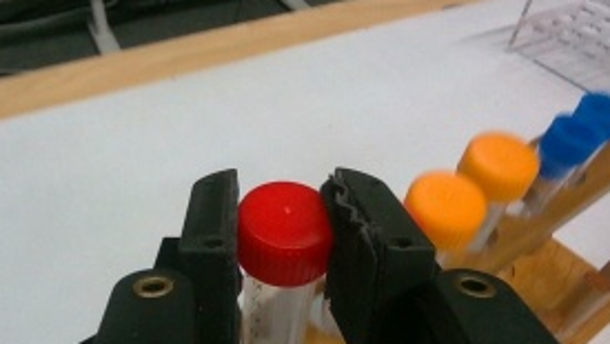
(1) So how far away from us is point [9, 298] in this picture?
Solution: Maybe 23.0 centimetres.
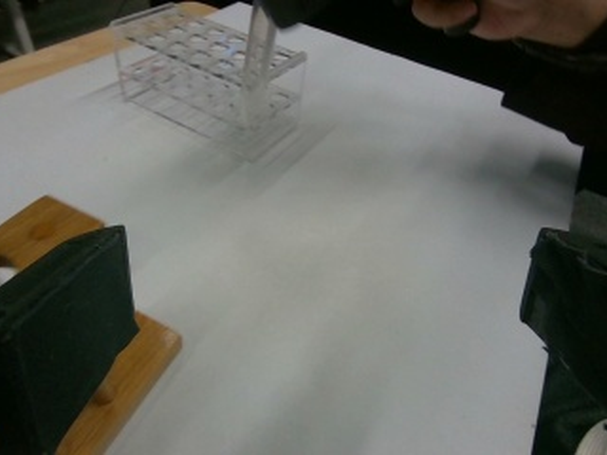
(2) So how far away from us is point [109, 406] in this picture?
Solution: Maybe 19.1 centimetres.
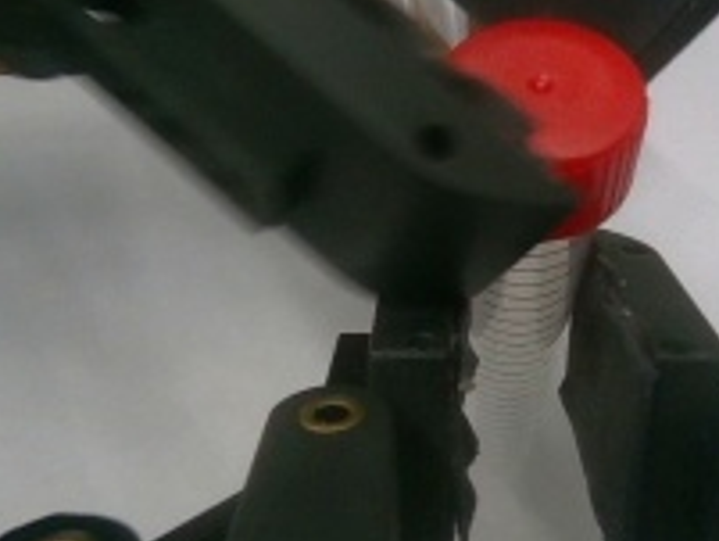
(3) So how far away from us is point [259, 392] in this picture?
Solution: Maybe 24.0 centimetres.
